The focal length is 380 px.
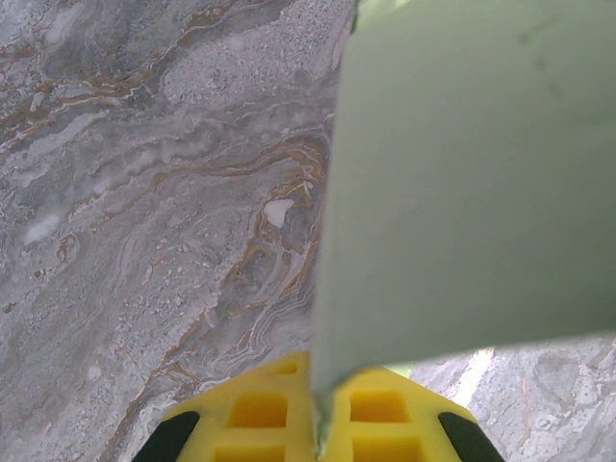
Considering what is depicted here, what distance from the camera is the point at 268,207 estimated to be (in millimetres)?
269

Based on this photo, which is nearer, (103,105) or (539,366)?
(539,366)

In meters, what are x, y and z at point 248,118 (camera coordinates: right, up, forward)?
(-0.046, 0.081, 0.272)

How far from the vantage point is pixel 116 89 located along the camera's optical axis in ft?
0.919

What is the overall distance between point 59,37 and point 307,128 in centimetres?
20.5

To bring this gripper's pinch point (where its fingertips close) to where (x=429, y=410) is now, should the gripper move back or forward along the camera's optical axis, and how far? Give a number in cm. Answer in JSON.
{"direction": "back", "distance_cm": 3.0}

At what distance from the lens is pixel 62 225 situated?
0.280 meters

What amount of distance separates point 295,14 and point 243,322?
225mm

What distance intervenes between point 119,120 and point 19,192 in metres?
0.095

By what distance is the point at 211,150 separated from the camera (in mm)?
274

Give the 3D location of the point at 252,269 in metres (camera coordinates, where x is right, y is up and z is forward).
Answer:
(-0.043, -0.027, 0.269)

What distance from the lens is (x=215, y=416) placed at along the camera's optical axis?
0.202ft

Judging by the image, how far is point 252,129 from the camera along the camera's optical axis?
0.272 metres

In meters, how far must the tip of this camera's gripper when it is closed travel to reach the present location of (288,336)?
0.178

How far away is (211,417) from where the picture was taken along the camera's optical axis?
6.1 cm

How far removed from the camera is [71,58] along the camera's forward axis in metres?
0.284

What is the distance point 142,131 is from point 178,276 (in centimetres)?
11.1

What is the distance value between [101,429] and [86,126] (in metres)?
0.224

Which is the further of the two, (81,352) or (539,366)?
(81,352)

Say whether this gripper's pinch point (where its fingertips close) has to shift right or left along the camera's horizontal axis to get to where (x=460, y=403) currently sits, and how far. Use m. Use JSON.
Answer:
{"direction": "right", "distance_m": 0.100}

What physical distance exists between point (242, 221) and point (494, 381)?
0.206 m

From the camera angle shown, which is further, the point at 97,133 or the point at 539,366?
the point at 97,133

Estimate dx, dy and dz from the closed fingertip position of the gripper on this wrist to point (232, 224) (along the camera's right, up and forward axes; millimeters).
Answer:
(-59, 40, 178)

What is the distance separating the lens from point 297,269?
26.6 centimetres

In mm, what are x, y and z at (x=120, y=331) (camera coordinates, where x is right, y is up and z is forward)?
(-140, -73, 274)
